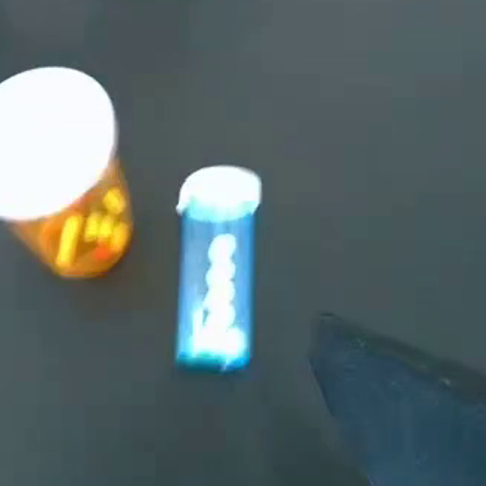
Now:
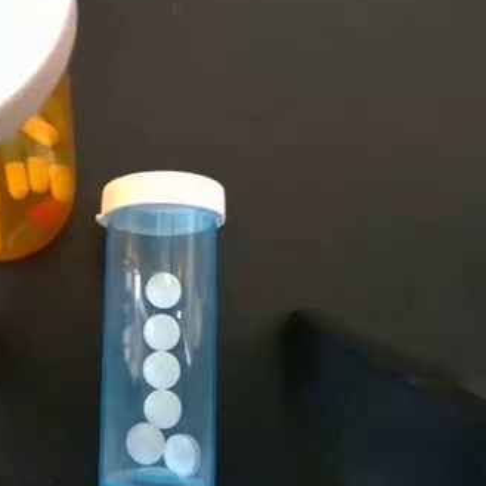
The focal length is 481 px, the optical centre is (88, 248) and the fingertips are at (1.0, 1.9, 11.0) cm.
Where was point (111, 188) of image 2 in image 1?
[187, 185]
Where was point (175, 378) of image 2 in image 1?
[231, 297]
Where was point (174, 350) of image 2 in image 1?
[232, 279]
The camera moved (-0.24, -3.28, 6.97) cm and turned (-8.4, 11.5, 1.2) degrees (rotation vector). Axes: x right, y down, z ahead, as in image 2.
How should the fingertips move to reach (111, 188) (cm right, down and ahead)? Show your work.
In image 1: (187, 185)
Lens distortion: small
Without the rotation = (187, 185) rotated by (8.4, -11.5, -1.2) degrees = (88, 112)
Shift in y = 112 - 188 = -76 px
Pixels from centre = 112 - 248 = -136 px
Depth = (focal length * move down - pixels from centre * move ahead) / shift = (481 * (-3.28) - (-136) * 6.97) / (-76) = (-1577.68 - (-947.92)) / (-76) = -629.76 / (-76) = 8.3 cm
Right of the camera = (x - centre x) * depth / focal length = (111 - 88) * 8.3 / 481 = 0.4 cm
Down from the camera = (y - centre y) * depth / focal length = (188 - 248) * 8.3 / 481 = -1.0 cm
Offset = (right, down, depth) - fingertips = (0.4, -1.0, 8.3) - (1.0, 1.9, 11.0) = (-0.6, -2.9, -2.7) cm
Between the fingers? no
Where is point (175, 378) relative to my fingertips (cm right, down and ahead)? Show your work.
In image 1: (231, 297)
Lens distortion: small
Without the rotation = (231, 297) rotated by (8.4, -11.5, -1.2) degrees = (130, 224)
Shift in y = 224 - 378 = -154 px
Pixels from centre = 224 - 248 = -24 px
Depth = (focal length * move down - pixels from centre * move ahead) / shift = (481 * (-3.28) - (-24) * 6.97) / (-154) = (-1577.68 - (-167.28)) / (-154) = -1410.4 / (-154) = 9.2 cm
Right of the camera = (x - centre x) * depth / focal length = (175 - 88) * 9.2 / 481 = 1.7 cm
Down from the camera = (y - centre y) * depth / focal length = (378 - 248) * 9.2 / 481 = 2.5 cm
Offset = (right, down, depth) - fingertips = (1.7, 2.5, 9.2) - (1.0, 1.9, 11.0) = (0.7, 0.6, -1.8) cm
Between the fingers? yes
